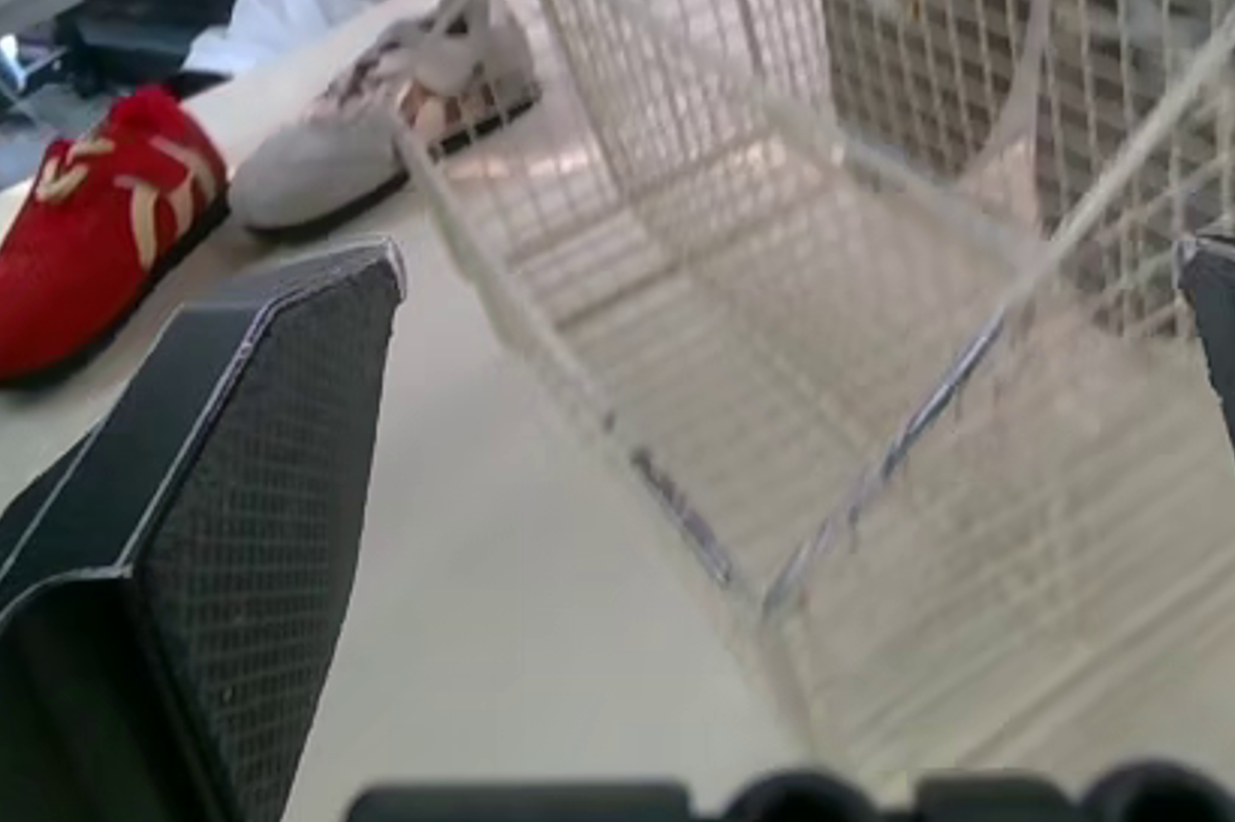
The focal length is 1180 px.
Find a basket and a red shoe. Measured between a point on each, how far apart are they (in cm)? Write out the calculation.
Basket: pixel (817, 233), depth ≈ 44.8 cm
Red shoe: pixel (121, 203), depth ≈ 52.2 cm
Gap in the image plane ≈ 30.6 cm
Depth gap = 52.2 − 44.8 = 7.4 cm
Distance = √(gap in the image plane² + depth gap²) = √(30.6² + 7.4²) = 31.5 cm
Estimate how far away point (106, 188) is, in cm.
52.1
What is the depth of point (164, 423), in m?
0.068
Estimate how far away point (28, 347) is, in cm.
48.3
